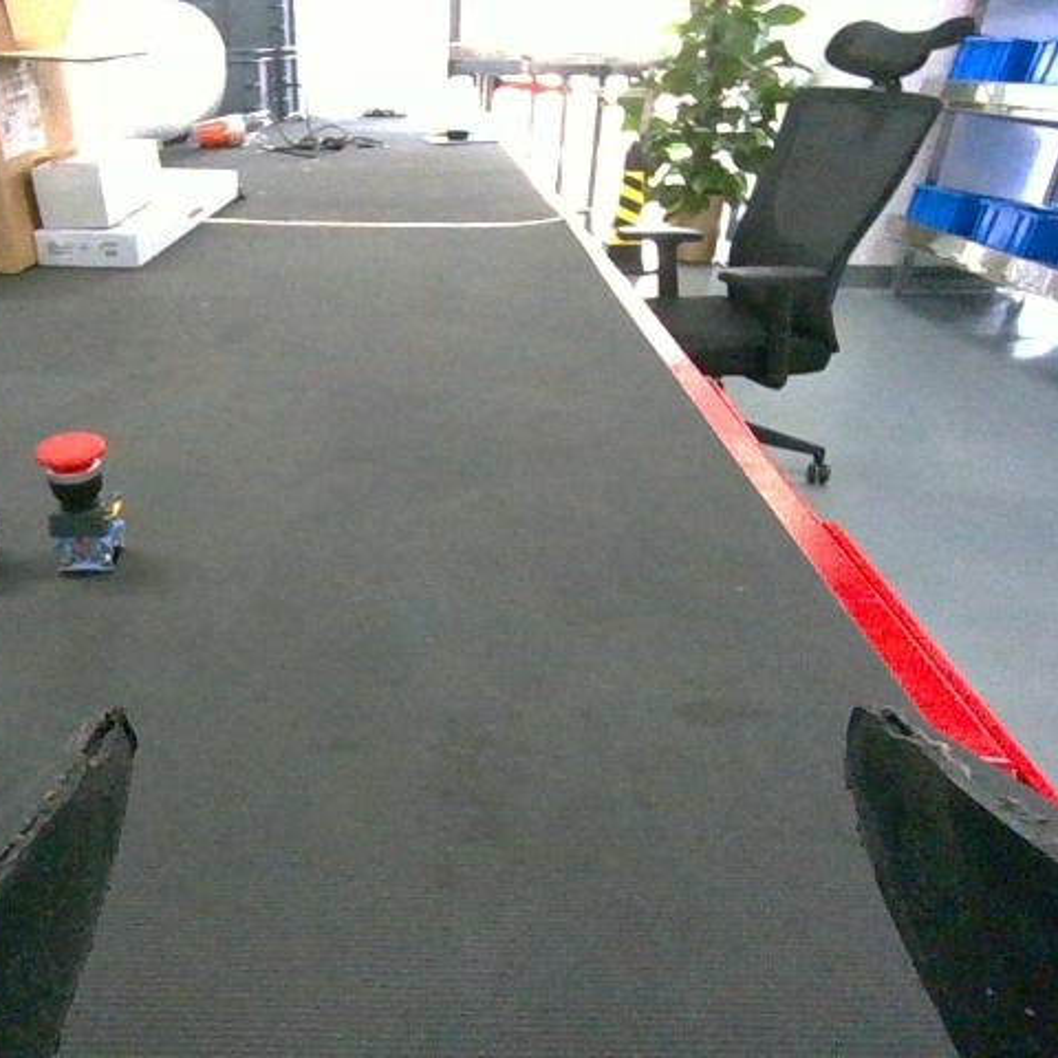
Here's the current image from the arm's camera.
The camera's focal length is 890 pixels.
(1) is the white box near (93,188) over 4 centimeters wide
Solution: Yes
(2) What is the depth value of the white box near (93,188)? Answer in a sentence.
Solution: The white box near (93,188) is at a depth of 111.7 centimeters.
